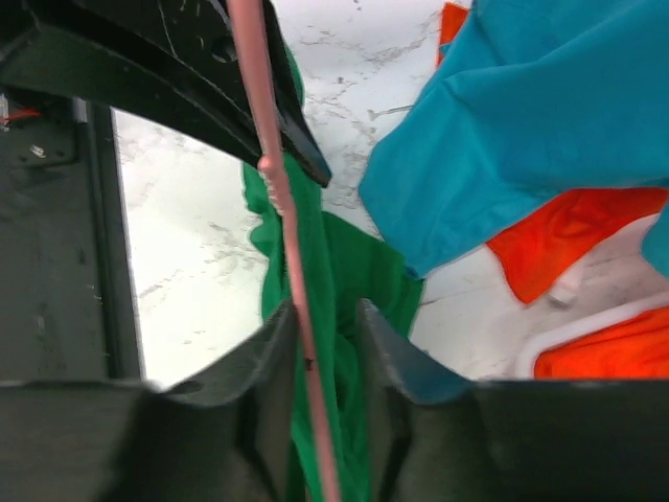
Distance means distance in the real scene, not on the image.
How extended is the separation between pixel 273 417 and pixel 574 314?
50.0cm

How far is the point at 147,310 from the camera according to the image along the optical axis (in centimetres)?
44.2

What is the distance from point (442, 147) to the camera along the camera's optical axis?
496mm

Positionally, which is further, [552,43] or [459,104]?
[459,104]

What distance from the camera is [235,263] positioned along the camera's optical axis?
46.0 cm

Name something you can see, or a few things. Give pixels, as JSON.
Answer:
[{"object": "hanger wire", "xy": [277, 178]}]

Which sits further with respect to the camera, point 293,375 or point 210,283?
point 210,283

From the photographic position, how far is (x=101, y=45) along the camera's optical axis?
0.098 metres

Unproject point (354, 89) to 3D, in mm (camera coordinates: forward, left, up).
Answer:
(521, -28, 207)

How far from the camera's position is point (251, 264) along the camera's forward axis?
1.514ft

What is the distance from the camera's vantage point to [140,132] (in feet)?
1.590

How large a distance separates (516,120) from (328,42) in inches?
10.26

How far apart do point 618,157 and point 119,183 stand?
19.83 inches

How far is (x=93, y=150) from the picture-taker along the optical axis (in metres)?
0.476

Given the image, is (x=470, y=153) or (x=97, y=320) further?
(x=470, y=153)

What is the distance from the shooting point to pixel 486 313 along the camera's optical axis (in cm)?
47.2

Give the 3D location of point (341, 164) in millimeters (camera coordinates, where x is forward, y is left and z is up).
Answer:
(496, -10, 106)

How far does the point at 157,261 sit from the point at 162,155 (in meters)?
0.128
